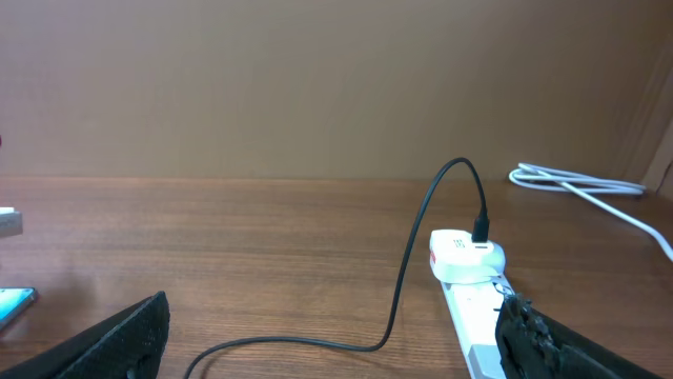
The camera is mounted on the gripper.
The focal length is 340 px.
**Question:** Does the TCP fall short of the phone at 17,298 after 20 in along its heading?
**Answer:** no

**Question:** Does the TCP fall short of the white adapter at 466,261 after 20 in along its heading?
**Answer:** no

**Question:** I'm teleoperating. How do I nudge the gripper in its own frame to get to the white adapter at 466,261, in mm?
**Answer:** 126 mm right, then 128 mm down, then 197 mm forward

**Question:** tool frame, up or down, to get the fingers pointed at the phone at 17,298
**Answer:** down

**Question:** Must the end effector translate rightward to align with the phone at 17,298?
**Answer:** no

